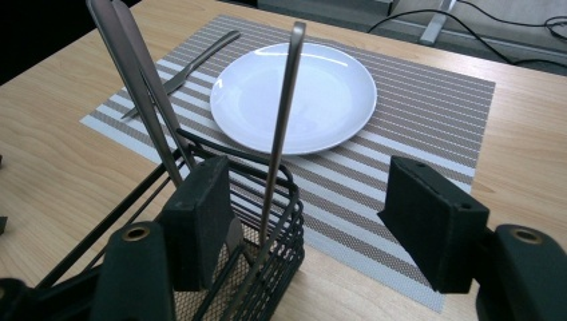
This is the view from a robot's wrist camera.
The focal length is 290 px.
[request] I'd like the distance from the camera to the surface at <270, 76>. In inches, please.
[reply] 15.5 in
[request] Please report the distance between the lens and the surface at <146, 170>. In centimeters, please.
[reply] 32.0 cm
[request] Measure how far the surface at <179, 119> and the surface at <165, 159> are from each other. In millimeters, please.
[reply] 217 mm
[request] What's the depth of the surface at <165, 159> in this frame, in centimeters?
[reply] 16.3 cm
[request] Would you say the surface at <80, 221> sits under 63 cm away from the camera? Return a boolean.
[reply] True
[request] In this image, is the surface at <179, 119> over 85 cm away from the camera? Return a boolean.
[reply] False
